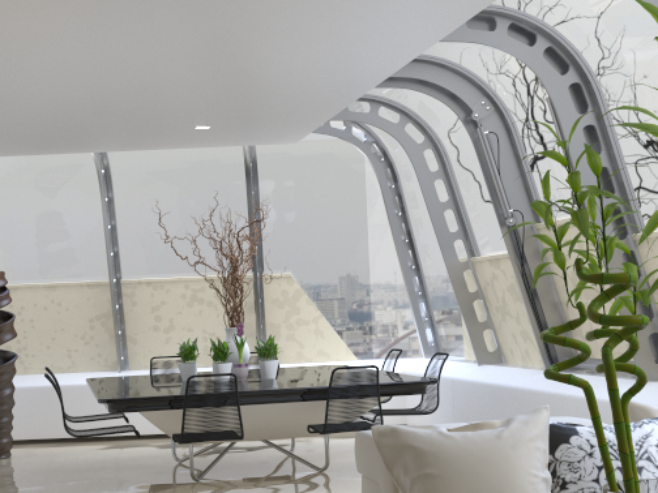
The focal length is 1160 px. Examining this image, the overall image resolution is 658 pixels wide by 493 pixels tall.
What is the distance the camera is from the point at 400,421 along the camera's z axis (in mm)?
12226

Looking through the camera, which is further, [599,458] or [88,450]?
[88,450]

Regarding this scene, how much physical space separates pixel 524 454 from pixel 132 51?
4.16 m

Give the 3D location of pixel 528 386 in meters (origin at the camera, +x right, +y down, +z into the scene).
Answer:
(1.57, 1.11, 9.10)

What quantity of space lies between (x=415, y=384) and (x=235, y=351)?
74.5 inches

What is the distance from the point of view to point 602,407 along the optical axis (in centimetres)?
784

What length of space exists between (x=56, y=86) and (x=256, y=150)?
4.41 meters

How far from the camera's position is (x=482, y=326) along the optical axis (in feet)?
35.6

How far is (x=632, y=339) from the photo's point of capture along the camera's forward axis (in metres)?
2.40

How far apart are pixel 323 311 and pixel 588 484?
904cm

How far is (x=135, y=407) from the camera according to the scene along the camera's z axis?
8.06m

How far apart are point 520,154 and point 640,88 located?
1.97 m

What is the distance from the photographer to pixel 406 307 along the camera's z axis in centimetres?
1270

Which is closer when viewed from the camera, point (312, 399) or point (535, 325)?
point (312, 399)

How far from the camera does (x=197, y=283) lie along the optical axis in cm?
1255

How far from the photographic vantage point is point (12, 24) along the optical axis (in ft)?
20.4

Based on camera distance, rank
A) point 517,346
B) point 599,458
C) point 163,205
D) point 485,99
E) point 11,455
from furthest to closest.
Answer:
point 163,205 > point 11,455 > point 517,346 > point 485,99 > point 599,458

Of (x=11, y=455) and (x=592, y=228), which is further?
(x=11, y=455)

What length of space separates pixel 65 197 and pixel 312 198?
263cm

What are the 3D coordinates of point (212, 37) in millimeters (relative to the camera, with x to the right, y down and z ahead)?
(-668, -1194, 6698)

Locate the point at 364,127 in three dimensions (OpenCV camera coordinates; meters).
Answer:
(0.37, -1.21, 11.87)

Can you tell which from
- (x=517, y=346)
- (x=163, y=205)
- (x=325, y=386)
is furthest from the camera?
(x=163, y=205)

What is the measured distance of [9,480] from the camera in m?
9.54
